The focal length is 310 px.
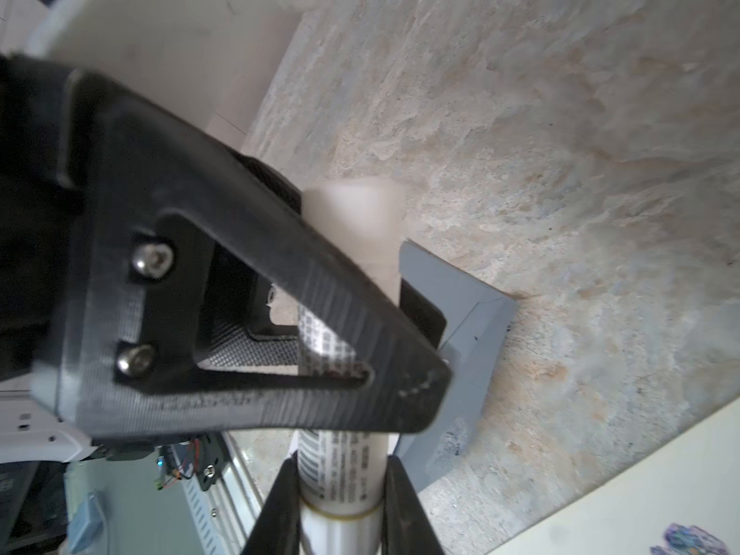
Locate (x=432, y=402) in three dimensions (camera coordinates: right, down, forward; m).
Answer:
(0.012, 0.023, 0.062)

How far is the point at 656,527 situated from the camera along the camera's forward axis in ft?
0.659

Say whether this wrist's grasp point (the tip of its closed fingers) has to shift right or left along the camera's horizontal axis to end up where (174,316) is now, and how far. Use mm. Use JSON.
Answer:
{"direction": "left", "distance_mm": 31}

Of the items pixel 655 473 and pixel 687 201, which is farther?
pixel 687 201

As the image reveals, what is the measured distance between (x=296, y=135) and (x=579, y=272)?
0.402 metres

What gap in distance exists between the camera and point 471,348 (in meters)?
0.279

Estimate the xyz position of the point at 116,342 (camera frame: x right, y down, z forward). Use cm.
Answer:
(-5.1, 1.2, 5.6)

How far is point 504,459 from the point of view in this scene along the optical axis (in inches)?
9.76

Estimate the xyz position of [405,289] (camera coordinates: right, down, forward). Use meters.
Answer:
(0.009, 0.004, 0.091)

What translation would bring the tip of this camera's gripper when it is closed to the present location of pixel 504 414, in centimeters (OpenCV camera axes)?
(11.8, 4.6, 16.5)

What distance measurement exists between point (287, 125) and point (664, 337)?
19.49 inches

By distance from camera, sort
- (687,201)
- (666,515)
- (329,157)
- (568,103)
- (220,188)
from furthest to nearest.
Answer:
(329,157) → (568,103) → (687,201) → (666,515) → (220,188)

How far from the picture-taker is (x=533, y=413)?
0.809ft

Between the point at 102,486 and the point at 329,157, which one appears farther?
the point at 102,486

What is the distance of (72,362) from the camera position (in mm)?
55

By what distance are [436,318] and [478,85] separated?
31.9cm

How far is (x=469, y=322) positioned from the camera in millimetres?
285

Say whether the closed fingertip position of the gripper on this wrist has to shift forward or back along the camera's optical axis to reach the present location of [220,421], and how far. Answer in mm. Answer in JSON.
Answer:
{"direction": "back", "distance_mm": 29}

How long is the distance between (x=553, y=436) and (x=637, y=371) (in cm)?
6.7

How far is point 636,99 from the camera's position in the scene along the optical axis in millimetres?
267

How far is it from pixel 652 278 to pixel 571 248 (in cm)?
4.9

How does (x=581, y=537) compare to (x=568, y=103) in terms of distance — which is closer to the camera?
(x=581, y=537)

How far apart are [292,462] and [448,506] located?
237 mm

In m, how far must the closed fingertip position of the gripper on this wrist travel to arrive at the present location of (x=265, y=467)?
0.346

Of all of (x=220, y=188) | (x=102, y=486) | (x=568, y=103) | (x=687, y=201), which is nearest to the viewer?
(x=220, y=188)

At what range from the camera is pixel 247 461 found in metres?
0.383

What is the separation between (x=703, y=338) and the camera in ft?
0.708
